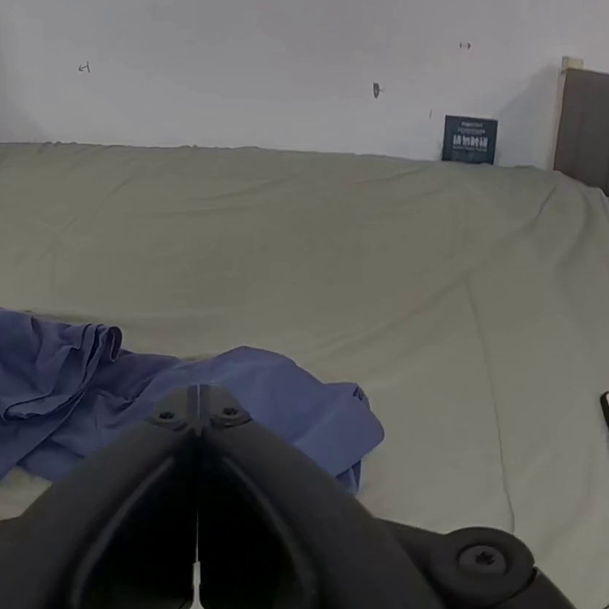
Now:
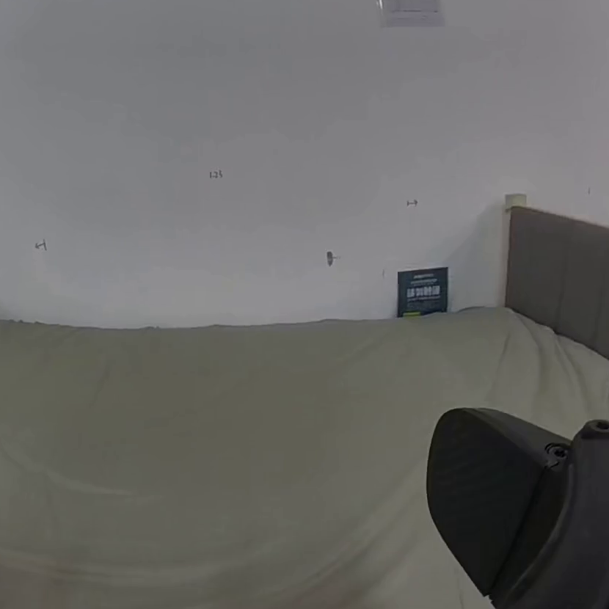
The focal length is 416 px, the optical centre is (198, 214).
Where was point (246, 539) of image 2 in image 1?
[252, 301]
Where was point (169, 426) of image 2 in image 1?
[190, 209]
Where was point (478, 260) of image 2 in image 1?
[530, 119]
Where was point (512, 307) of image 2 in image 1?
[561, 169]
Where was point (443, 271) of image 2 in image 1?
[492, 124]
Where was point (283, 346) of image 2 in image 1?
[319, 164]
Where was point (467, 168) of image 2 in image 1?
[524, 22]
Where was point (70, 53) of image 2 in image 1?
out of view
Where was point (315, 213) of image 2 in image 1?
[362, 42]
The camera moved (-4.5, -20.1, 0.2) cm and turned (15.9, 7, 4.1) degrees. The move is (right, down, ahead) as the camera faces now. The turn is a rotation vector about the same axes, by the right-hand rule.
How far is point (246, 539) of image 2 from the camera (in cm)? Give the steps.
Same point in image 1: (252, 301)
Lens distortion: too large to triangulate
Depth ~ 44.2 cm
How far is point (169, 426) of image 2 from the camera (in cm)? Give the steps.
Same point in image 1: (190, 209)
Lens distortion: too large to triangulate
Depth ~ 73.1 cm
